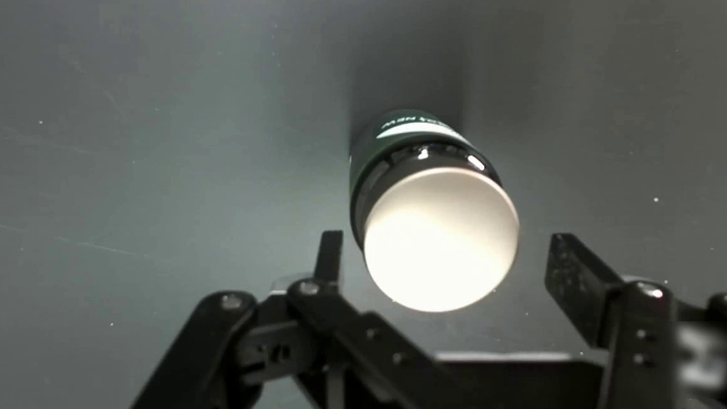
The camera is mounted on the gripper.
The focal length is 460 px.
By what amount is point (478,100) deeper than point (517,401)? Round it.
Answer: 0.18 meters
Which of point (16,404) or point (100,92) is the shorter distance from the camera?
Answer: point (100,92)
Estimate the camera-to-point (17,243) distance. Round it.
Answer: 0.28 meters
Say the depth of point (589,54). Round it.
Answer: 0.25 meters
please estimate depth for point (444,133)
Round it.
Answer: 0.19 meters
